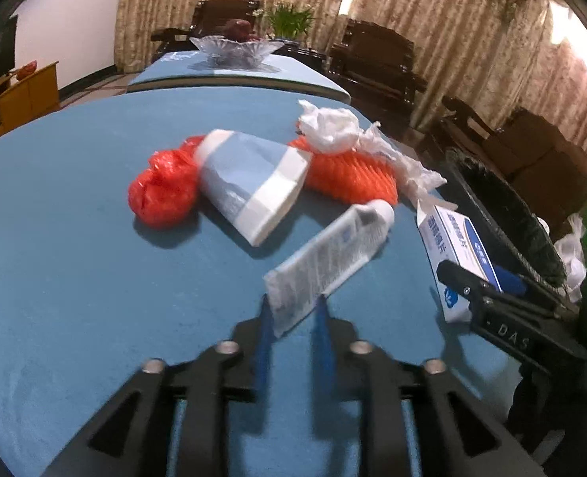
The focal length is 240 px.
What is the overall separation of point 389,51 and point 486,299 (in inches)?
105.87

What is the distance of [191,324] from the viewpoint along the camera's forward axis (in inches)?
4.82

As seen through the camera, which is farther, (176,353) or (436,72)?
(436,72)

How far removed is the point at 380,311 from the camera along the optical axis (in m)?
0.153

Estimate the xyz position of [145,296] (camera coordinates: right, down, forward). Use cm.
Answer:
(-8.9, 3.5, 12.5)

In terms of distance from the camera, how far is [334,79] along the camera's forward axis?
5.365ft

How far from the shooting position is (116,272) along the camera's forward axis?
128 mm

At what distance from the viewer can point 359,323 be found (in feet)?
0.474

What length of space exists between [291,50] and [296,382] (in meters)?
2.285

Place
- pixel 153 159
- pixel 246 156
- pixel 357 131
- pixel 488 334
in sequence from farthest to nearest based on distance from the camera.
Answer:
pixel 357 131, pixel 246 156, pixel 153 159, pixel 488 334

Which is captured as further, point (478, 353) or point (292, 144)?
point (292, 144)

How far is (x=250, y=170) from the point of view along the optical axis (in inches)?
6.50

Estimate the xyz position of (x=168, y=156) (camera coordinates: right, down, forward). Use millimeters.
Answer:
(-83, -55, 141)

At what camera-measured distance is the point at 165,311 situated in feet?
0.402

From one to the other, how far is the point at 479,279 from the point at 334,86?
645 mm

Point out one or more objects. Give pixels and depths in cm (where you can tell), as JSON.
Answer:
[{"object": "crumpled red plastic bag", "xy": [162, 189], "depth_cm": 14.2}, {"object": "white tube", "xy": [333, 257], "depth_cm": 14.6}, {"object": "flattened blue-and-white paper cup", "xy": [254, 186], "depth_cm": 15.9}, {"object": "orange foam net", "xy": [353, 178]}]

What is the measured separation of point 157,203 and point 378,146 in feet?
0.635

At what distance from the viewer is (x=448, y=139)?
52.80 inches
